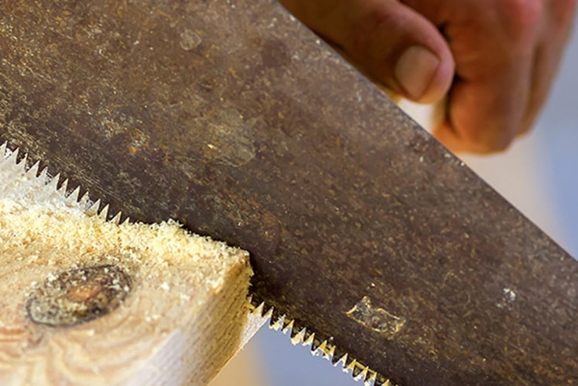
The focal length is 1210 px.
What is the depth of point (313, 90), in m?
0.27
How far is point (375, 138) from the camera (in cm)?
26.6
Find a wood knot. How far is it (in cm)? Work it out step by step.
Location: (78, 295)
Edges: (26, 311), (130, 279)
Span in pixels = √((130 − 26)² + (311 − 279)²) = 109 px
Actual span ≈ 2.4 cm
Distance from the camera = focal length × actual span / span in pixels = 1210 × 2.4 / 109 = 26.6 cm
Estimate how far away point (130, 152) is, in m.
0.29
